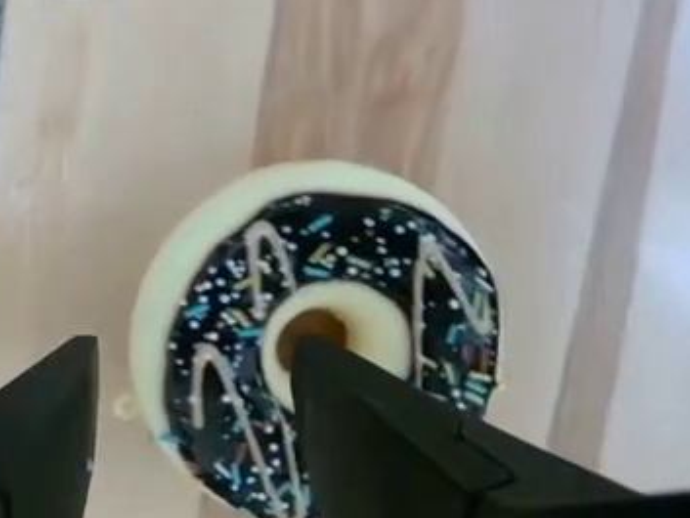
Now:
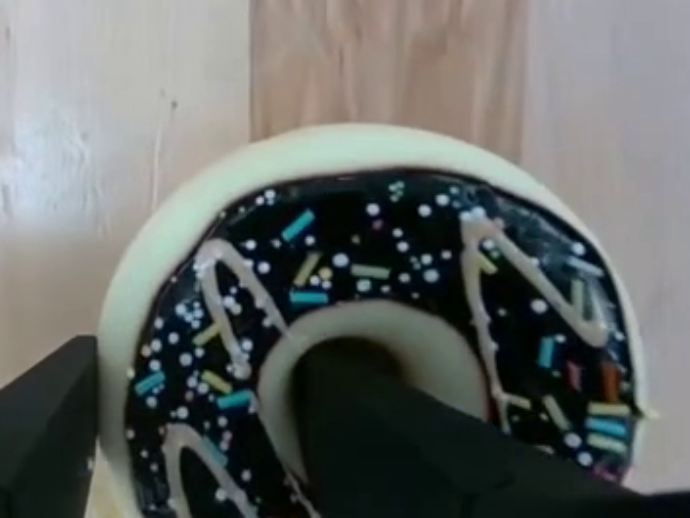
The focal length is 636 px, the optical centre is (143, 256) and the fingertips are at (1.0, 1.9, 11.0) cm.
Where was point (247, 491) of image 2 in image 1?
[244, 399]
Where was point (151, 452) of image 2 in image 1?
[184, 361]
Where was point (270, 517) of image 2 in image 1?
[256, 419]
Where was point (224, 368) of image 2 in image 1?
[248, 310]
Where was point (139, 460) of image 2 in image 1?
[174, 366]
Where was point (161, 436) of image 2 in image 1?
[194, 350]
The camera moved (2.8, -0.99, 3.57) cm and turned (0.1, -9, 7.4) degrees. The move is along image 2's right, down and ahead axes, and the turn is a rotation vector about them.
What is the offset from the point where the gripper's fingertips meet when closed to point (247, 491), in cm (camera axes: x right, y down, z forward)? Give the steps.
In image 1: (244, 399)
Lens distortion: small
Without the rotation = (244, 399) rotated by (-0.1, 9, -7.4) degrees = (368, 385)
Disparity in x = 368 - 247 = 121 px
Pixels from centre = 368 - 143 = 225 px
Depth = (focal length * move right - pixels from centre * move ahead) / disparity = (636 * 2.8 - 225 * 3.57) / 121 = (1780.8 - 803.25) / 121 = 977.55 / 121 = 8.1 cm
Right of the camera = (x - centre x) * depth / focal length = (247 - 143) * 8.1 / 636 = 1.3 cm
Down from the camera = (y - centre y) * depth / focal length = (491 - 256) * 8.1 / 636 = 3.0 cm
Offset = (right, down, depth) - fingertips = (1.3, 3.0, 8.1) - (1.0, 1.9, 11.0) = (0.3, 1.1, -2.9) cm
Between the fingers? maybe
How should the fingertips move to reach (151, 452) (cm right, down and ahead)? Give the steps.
In image 1: (184, 361)
Lens distortion: small
Without the rotation = (184, 361) rotated by (-0.1, 9, -7.4) degrees = (300, 352)
Disparity in x = 300 - 151 = 149 px
Pixels from centre = 300 - 143 = 157 px
Depth = (focal length * move right - pixels from centre * move ahead) / disparity = (636 * 2.8 - 157 * 3.57) / 149 = (1780.8 - 560.49) / 149 = 1220.31 / 149 = 8.2 cm
Right of the camera = (x - centre x) * depth / focal length = (151 - 143) * 8.2 / 636 = 0.1 cm
Down from the camera = (y - centre y) * depth / focal length = (452 - 256) * 8.2 / 636 = 2.5 cm
Offset = (right, down, depth) - fingertips = (0.1, 2.5, 8.2) - (1.0, 1.9, 11.0) = (-0.9, 0.6, -2.8) cm
Between the fingers? maybe
